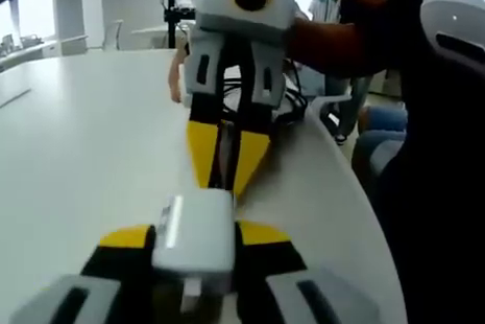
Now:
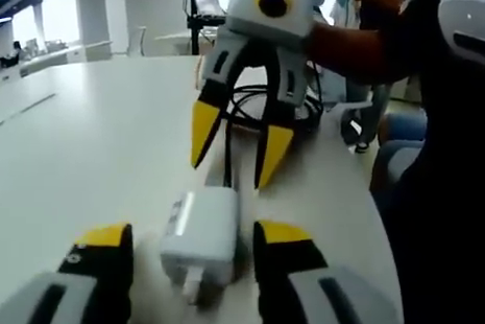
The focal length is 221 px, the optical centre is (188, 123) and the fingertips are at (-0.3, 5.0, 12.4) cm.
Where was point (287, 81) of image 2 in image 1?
[263, 78]
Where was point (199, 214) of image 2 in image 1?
[191, 222]
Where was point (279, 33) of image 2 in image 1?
[257, 28]
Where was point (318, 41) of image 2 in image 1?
[298, 36]
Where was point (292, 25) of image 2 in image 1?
[272, 18]
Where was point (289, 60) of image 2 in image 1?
[266, 55]
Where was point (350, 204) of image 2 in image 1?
[339, 199]
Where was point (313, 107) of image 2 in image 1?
[296, 100]
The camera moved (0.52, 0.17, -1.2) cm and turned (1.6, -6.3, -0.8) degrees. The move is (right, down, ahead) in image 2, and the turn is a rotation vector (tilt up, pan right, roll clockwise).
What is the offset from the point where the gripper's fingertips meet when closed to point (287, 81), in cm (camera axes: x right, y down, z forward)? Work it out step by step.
In image 1: (263, 78)
Lens distortion: small
With the camera's turn undone = (263, 78) rotated by (-1.6, 6.3, 0.8) degrees = (291, 84)
Parallax in x = 291 - 287 = 4 px, too small to triangulate
Depth ~ 17.2 cm
Right of the camera ~ 8.4 cm
Down from the camera ~ -3.6 cm
Offset = (right, down, depth) - fingertips = (8.4, -3.6, 17.2) - (-0.3, 5.0, 12.4) = (8.7, -8.6, 4.8) cm
Between the fingers? no
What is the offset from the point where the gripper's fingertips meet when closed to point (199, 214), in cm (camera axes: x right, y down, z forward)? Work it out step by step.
In image 1: (191, 222)
Lens distortion: small
With the camera's turn undone = (191, 222) rotated by (-1.6, 6.3, 0.8) degrees = (214, 230)
Parallax in y = 230 - 214 = 16 px
Pixels from centre = 230 - 123 = 107 px
Depth = (focal length * move down - pixels from centre * move ahead) / parallax = (221 * 0.17 - 107 * (-1.2)) / 16 = (37.57 - (-128.4)) / 16 = 165.97 / 16 = 10.4 cm
Right of the camera ~ 0.6 cm
Down from the camera ~ 4.6 cm
Offset = (right, down, depth) - fingertips = (0.6, 4.6, 10.4) - (-0.3, 5.0, 12.4) = (0.9, -0.4, -2.0) cm
Between the fingers? yes
